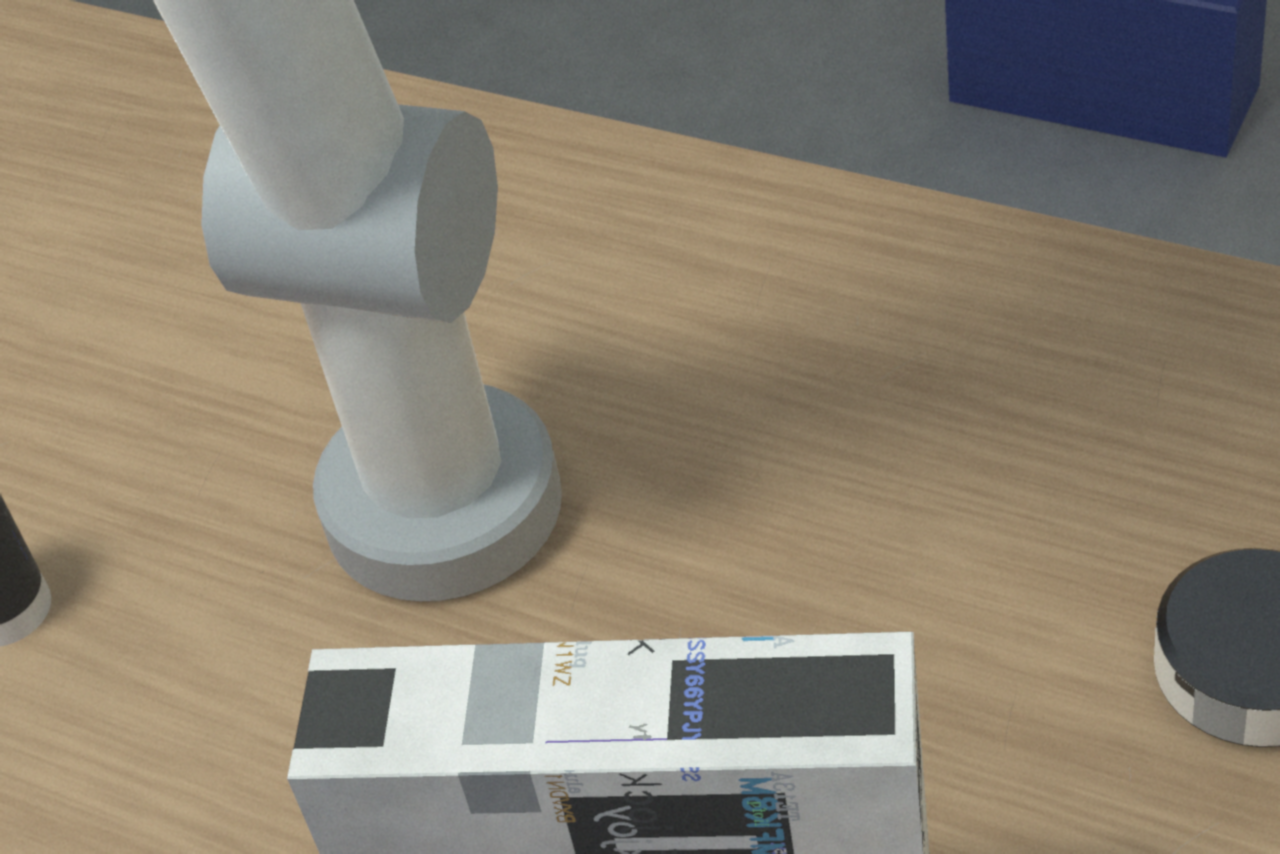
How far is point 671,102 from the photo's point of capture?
8.784 feet

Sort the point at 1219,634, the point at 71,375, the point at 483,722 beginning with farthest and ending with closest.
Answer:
1. the point at 71,375
2. the point at 1219,634
3. the point at 483,722

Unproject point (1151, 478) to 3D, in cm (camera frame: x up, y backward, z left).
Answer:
(-2.4, -107.1, -23.7)

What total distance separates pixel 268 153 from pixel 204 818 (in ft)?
1.01

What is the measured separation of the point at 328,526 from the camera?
107.5cm

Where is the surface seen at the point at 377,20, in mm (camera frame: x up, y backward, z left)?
(503, -2858, 325)

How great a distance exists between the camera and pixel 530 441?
42.94 inches

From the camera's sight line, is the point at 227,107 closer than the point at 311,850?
Yes

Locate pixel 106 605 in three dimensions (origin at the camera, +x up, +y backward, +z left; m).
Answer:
(-0.085, -1.103, 0.255)

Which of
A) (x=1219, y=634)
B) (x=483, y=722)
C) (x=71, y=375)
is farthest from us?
(x=71, y=375)

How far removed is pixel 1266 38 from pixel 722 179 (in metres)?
1.55

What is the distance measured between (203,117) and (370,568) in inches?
15.51

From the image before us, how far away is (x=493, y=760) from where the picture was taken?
815mm

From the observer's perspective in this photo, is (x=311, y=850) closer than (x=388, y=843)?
No

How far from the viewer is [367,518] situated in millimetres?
1072

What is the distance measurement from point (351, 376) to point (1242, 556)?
39.2 cm

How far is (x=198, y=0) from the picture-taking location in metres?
0.81

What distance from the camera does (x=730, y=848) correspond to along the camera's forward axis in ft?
2.75

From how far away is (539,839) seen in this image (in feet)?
2.76

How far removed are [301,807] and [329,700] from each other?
0.130 ft

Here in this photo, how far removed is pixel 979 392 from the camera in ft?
3.68

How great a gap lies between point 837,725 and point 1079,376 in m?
0.37

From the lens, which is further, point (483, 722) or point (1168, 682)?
point (1168, 682)
